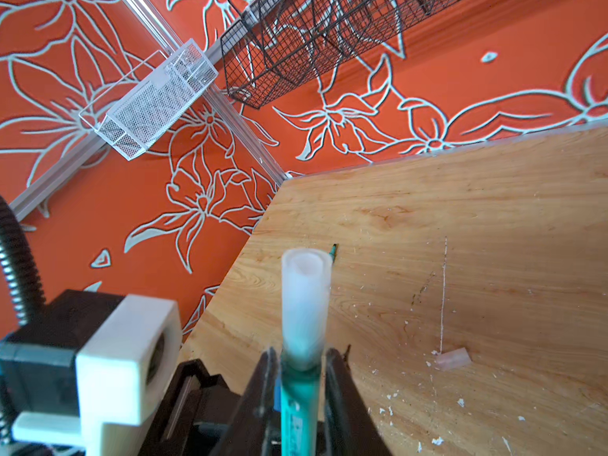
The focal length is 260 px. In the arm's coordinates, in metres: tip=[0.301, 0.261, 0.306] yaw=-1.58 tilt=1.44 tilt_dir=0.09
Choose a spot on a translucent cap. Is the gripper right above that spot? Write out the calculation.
Translucent cap: at (304, 303)
Going straight down, the gripper lands at: (296, 363)
Gap right in the picture ≈ 0.019 m
Gap up in the picture ≈ 0.002 m
Picture right, in the arm's axes = (cos(yaw), sin(yaw)) = (cos(-1.58), sin(-1.58)) = (-0.009, -1.000)
Picture up, in the arm's axes = (-sin(yaw), cos(yaw)) = (1.000, -0.009)
Move = gap right · picture right + gap up · picture up = 0.019 · (-0.009, -1.000) + 0.002 · (1.000, -0.009) = (0.002, -0.019) m
New position = tip + move = (0.301, 0.261) + (0.002, -0.019) = (0.303, 0.242) m
Distance to move = √(0.002² + (-0.019)²) = 0.019 m
Lined up (within 0.02 m)? 0.019 < 0.02, so yes
